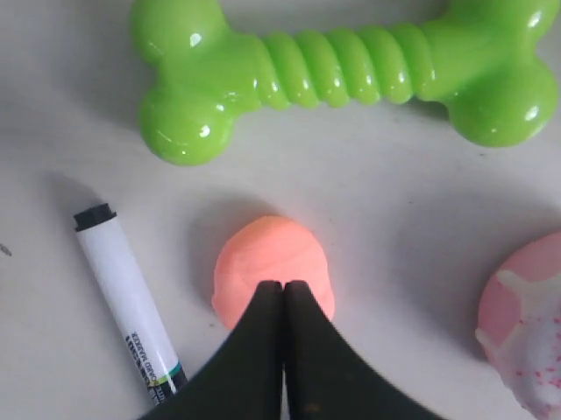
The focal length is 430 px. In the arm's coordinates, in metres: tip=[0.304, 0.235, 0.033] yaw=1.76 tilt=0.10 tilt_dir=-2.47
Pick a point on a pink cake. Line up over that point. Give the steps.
Pink cake: at (519, 330)
Where the gripper would land: (286, 262)
Offset right in the image ≈ 0.075 m
Offset up in the image ≈ -0.013 m
Image right, in the arm's axes = (cos(yaw), sin(yaw)) = (cos(1.76), sin(1.76)) = (-0.188, 0.982)
Image up, in the arm's axes = (-sin(yaw), cos(yaw)) = (-0.982, -0.188)
Move = offset right × image right + offset up × image up = 0.075 × (-0.188, 0.982) + (-0.013) × (-0.982, -0.188) = (-0.001, 0.076) m
Goal = tip + move = (0.304, 0.235) + (-0.001, 0.076) = (0.303, 0.311) m
Length of the move = √((-0.001)² + 0.076²) = 0.076 m
Lined up before the move (within 0.02 m)? 0.076 ≥ 0.02, so no
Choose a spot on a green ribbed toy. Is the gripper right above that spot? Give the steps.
Green ribbed toy: at (470, 60)
Where the gripper would land: (286, 262)
Offset right in the image ≈ 0.053 m
Offset up in the image ≈ 0.069 m
Image right, in the arm's axes = (cos(yaw), sin(yaw)) = (cos(1.76), sin(1.76)) = (-0.188, 0.982)
Image up, in the arm's axes = (-sin(yaw), cos(yaw)) = (-0.982, -0.188)
Move = offset right × image right + offset up × image up = 0.053 × (-0.188, 0.982) + 0.069 × (-0.982, -0.188) = (-0.078, 0.039) m
Goal = tip + move = (0.304, 0.235) + (-0.078, 0.039) = (0.226, 0.274) m
Length of the move = √((-0.078)² + 0.039²) = 0.087 m
Lined up (within 0.02 m)? 0.087 ≥ 0.02, so no
